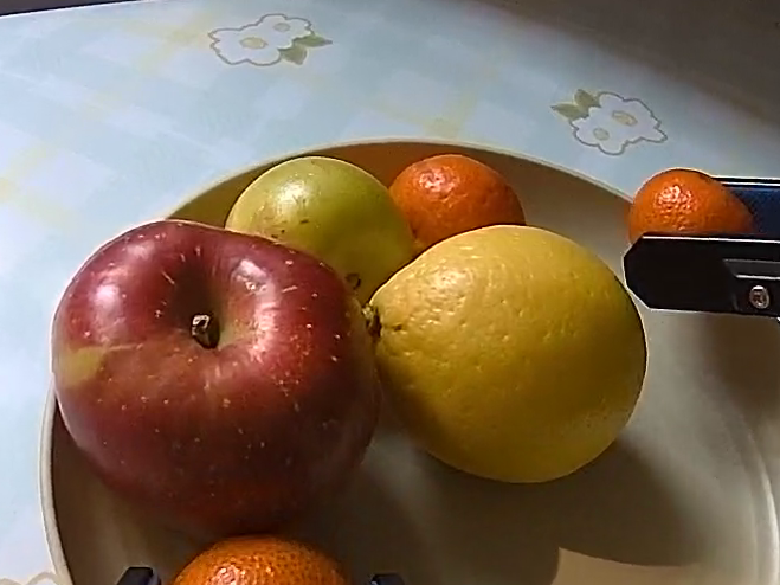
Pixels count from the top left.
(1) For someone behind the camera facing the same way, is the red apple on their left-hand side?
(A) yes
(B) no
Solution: A
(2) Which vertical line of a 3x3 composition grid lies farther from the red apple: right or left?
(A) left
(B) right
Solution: B
